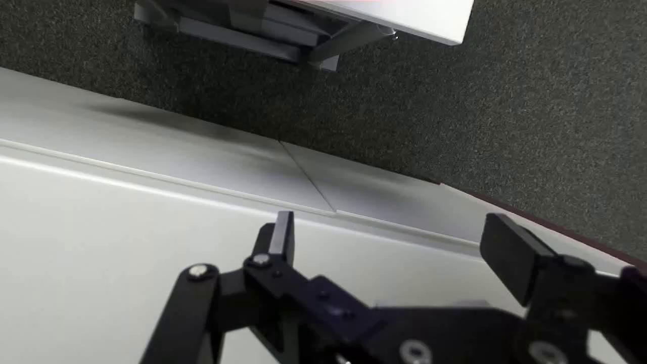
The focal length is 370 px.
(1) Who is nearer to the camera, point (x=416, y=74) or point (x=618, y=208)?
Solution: point (x=416, y=74)
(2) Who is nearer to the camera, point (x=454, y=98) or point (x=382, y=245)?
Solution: point (x=382, y=245)
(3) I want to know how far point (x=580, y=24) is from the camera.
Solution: 4.8 ft
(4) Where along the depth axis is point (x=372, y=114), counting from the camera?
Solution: 4.6 ft
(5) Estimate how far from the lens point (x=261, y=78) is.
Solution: 4.4 ft
